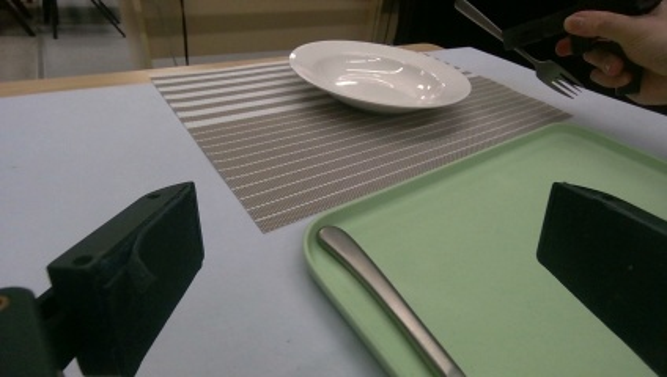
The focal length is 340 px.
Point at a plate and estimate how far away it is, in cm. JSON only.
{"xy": [386, 79], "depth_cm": 45.7}
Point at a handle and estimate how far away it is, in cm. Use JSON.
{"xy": [339, 244], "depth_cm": 20.7}
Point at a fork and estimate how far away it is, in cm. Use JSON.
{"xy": [552, 74], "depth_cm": 40.2}
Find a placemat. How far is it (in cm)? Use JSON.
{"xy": [304, 153], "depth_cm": 30.3}
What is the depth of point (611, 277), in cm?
7.6
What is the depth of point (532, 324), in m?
0.19
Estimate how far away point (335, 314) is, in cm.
18.0
